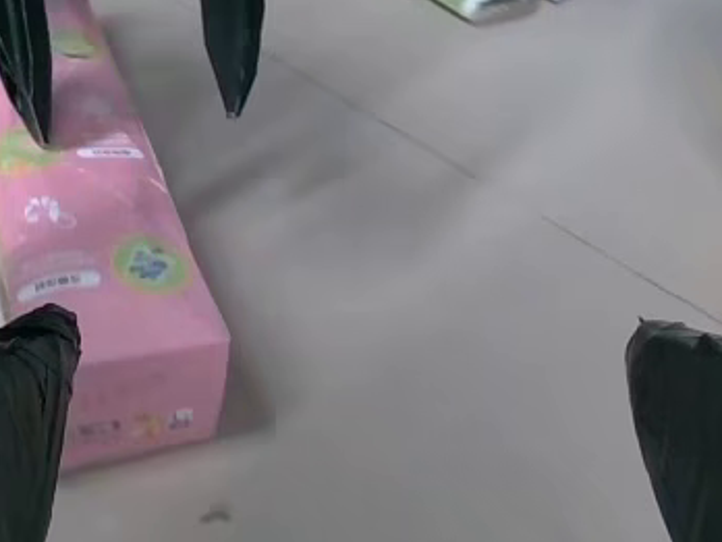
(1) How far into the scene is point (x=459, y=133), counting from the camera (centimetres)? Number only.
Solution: 39.4
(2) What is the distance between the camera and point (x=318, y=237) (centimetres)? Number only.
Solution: 31.4
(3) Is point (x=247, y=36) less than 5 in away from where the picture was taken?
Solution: no
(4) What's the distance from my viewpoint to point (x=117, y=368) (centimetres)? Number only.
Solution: 19.8
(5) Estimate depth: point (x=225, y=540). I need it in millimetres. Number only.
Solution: 210
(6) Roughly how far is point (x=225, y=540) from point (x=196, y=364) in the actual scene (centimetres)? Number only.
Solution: 4.7
